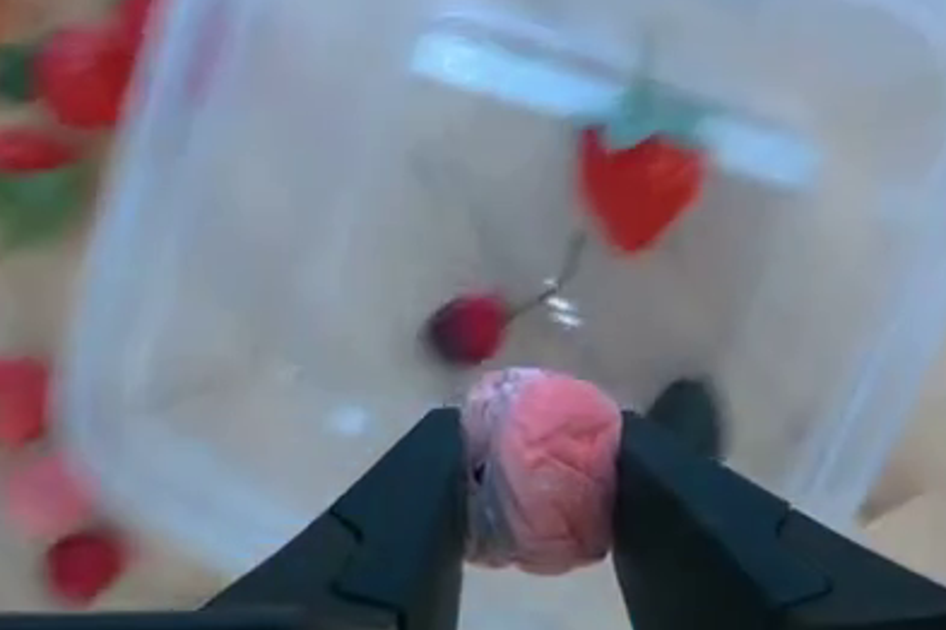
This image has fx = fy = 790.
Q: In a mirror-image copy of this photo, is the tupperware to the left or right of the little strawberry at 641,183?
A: Right.
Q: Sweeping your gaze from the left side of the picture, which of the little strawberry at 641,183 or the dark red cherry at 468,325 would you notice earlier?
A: The dark red cherry.
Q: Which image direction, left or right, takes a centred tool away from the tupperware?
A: Right.
